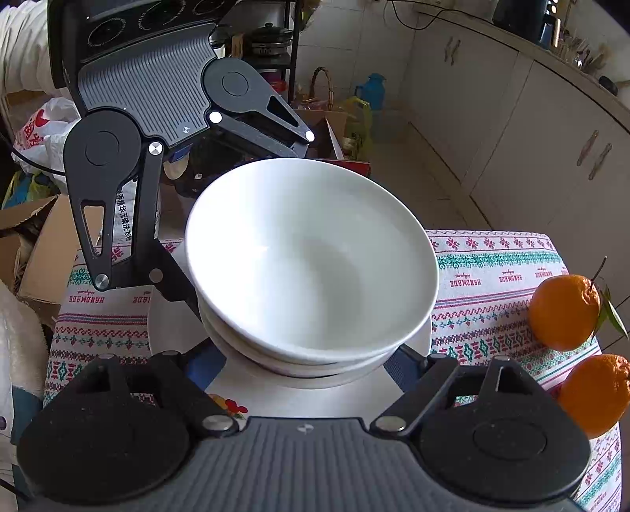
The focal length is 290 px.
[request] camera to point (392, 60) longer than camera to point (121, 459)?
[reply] Yep.
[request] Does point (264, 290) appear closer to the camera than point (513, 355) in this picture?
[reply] Yep.
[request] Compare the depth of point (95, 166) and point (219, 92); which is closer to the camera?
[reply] Point (95, 166).
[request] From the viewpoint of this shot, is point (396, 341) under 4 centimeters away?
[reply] Nope.
